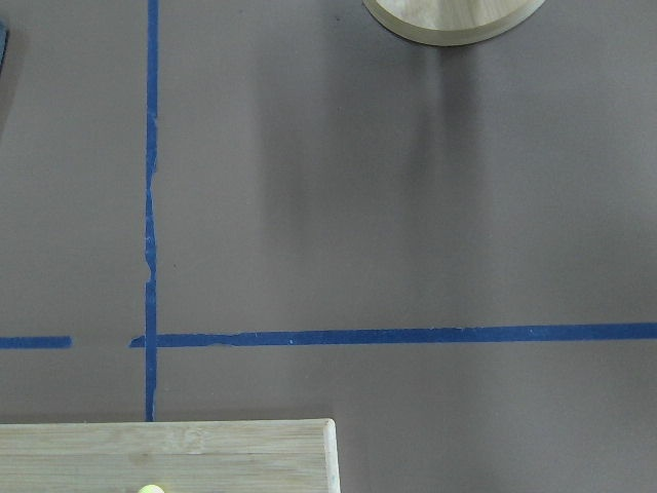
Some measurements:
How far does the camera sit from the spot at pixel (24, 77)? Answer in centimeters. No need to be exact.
About 42 cm.
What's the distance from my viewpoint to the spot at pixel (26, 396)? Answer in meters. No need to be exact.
0.39 m from the camera.
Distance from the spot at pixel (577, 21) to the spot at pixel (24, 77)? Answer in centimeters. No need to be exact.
45 cm or so.
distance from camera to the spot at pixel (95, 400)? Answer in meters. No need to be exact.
Around 0.37 m.
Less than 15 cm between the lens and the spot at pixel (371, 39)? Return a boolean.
False
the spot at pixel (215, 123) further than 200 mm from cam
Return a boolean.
True
